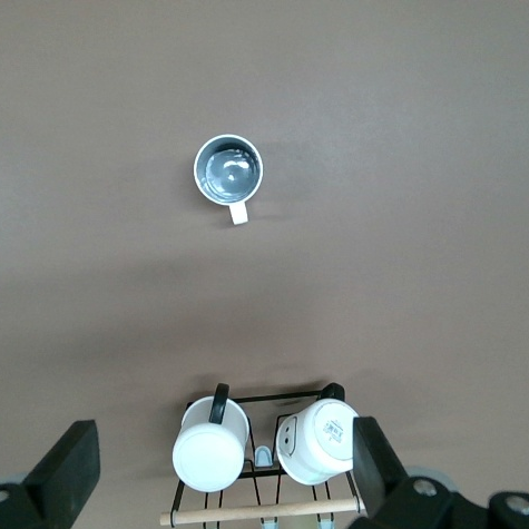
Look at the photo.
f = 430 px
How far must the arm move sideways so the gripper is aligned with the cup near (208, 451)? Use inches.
Left: 1.6 inches.
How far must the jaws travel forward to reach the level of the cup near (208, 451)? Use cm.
34.0 centimeters.
